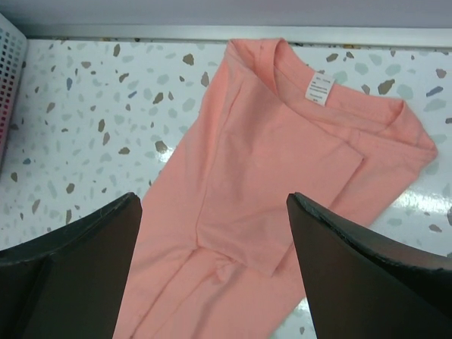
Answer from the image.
To be level with the small white label seen at [321, 84], the gripper must still advance 21.2 cm.
To grasp the small white label seen at [321, 84], the jaws have to slide right.
The axial distance from the jaws to the salmon-pink t-shirt seen at [215, 274] is 5.0 cm.
